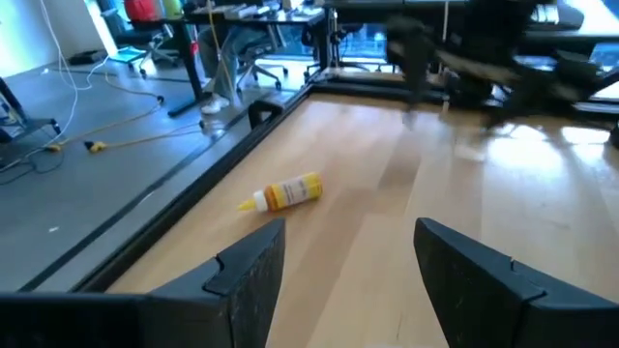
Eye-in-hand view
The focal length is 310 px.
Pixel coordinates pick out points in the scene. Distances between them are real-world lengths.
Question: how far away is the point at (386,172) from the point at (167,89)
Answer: 354.3 centimeters

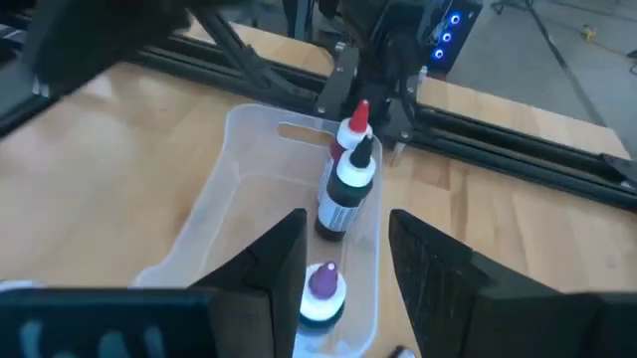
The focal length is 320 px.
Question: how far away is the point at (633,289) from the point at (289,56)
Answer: 52.1 centimeters

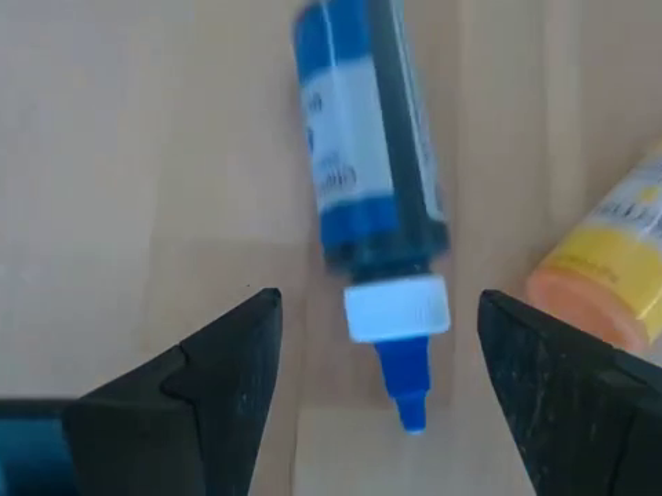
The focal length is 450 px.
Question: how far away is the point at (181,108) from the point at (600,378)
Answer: 13.8 centimeters

